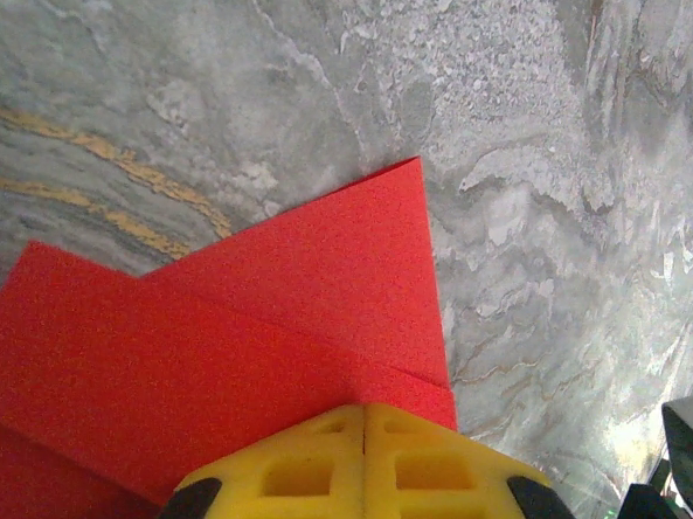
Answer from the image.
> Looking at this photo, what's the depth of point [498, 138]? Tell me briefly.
About 4.6 inches.
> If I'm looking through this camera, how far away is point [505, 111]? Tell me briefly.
4.6 inches.
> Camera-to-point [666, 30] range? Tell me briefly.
Approximately 8.1 inches.
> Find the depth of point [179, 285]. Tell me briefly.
Somewhere near 2.5 inches.
